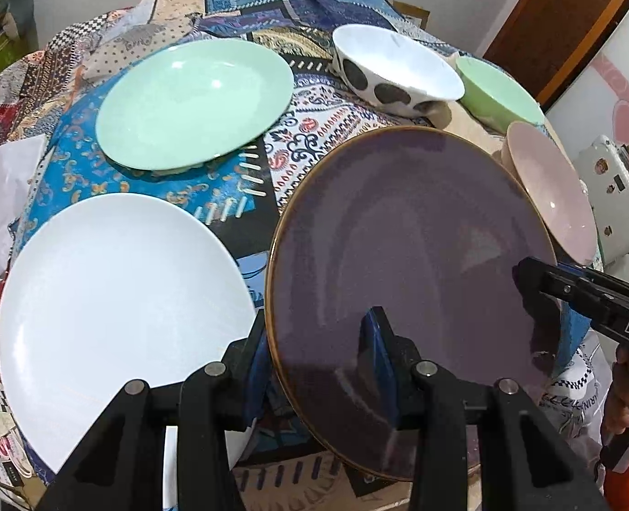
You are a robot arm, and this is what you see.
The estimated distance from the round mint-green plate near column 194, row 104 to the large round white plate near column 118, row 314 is 17.6cm.
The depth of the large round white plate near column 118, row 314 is 12.7cm.
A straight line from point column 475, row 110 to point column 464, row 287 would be 24.7cm long.
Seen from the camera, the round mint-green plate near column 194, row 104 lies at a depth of 19.6cm.
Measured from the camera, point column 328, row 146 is 18.5cm away.
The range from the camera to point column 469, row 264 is 14.1cm.
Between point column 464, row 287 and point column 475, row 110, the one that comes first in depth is point column 464, row 287.
